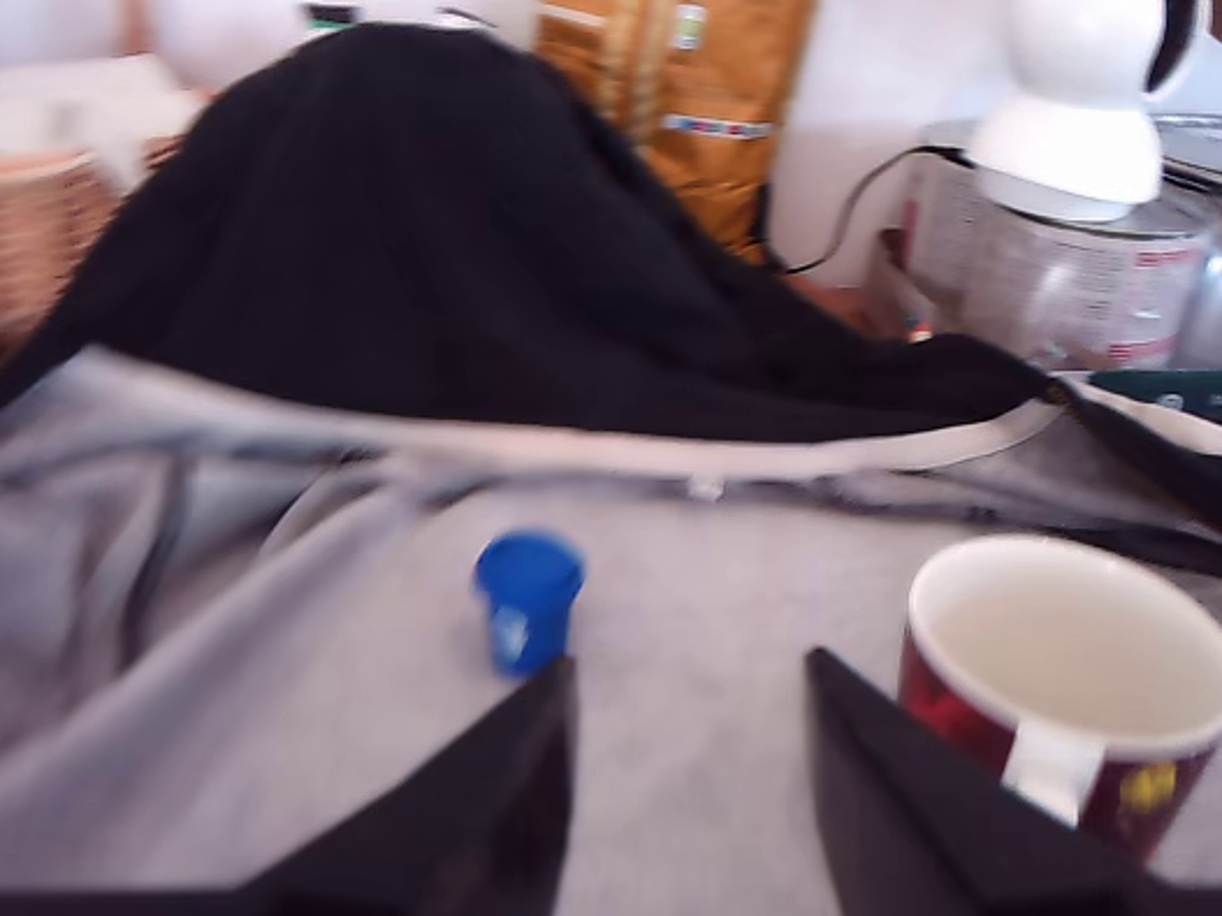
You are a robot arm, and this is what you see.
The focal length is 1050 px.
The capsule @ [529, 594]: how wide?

3.0 centimeters

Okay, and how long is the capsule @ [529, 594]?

5.0 centimeters

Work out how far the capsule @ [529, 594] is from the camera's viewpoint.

34.3 centimeters

